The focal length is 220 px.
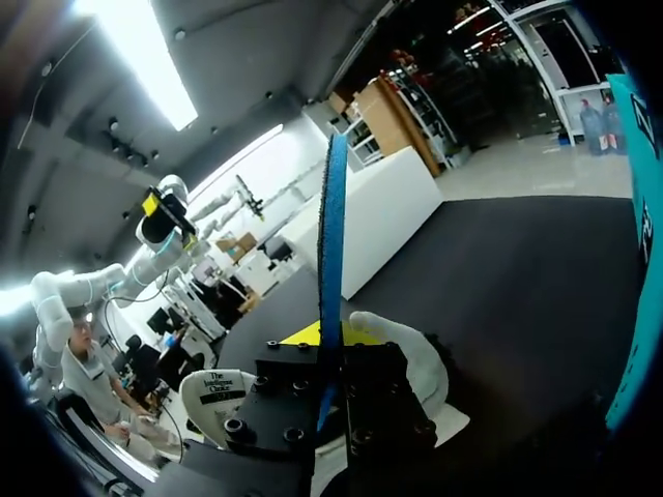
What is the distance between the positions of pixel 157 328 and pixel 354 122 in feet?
20.525

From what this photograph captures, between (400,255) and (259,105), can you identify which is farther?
(259,105)

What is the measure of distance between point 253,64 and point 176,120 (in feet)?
6.534

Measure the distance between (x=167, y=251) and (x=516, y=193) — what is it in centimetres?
225.4

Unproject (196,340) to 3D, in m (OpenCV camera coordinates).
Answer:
(-1.613, 1.130, 2.042)

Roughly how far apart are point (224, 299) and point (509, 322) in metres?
4.389

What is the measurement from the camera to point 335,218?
0.081 m

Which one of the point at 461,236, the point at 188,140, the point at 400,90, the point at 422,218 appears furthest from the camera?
the point at 188,140

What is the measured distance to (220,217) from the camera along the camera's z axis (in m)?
2.295

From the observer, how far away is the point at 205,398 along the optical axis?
0.342 feet

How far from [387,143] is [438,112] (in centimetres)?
99.7

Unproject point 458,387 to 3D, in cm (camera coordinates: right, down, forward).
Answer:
(10.7, 12.3, 13.5)

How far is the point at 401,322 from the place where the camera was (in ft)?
0.833

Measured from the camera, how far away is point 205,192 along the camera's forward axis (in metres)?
4.104

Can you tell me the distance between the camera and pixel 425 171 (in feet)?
1.343

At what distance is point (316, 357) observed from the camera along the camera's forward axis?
0.246 feet

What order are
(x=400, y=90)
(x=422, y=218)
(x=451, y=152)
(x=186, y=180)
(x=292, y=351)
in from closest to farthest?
(x=292, y=351), (x=422, y=218), (x=400, y=90), (x=451, y=152), (x=186, y=180)

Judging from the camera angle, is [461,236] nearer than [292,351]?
No

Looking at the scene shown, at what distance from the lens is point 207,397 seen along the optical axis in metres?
0.106

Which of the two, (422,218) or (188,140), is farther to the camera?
(188,140)

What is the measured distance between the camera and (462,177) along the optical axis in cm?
231.6

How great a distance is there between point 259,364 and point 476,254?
11.34 inches

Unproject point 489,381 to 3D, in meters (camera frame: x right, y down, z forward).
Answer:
(0.128, 0.113, 0.119)
